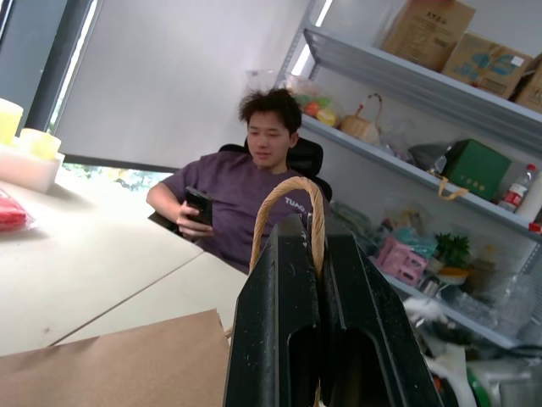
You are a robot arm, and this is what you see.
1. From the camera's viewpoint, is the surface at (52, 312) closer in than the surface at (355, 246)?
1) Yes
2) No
2
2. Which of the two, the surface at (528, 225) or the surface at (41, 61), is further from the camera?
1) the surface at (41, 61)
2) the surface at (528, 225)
2
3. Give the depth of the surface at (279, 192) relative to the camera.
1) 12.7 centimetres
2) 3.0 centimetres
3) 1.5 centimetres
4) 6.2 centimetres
1
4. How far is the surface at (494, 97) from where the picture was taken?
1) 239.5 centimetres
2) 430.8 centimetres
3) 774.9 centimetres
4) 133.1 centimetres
4
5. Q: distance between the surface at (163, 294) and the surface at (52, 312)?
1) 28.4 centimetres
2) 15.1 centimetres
2
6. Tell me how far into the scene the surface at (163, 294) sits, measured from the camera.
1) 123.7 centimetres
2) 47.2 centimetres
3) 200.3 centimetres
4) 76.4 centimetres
2
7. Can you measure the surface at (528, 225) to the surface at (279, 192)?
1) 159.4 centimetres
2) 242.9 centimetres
1
